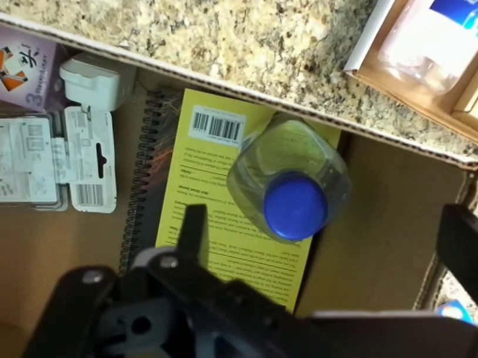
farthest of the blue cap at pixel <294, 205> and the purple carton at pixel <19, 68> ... The purple carton.
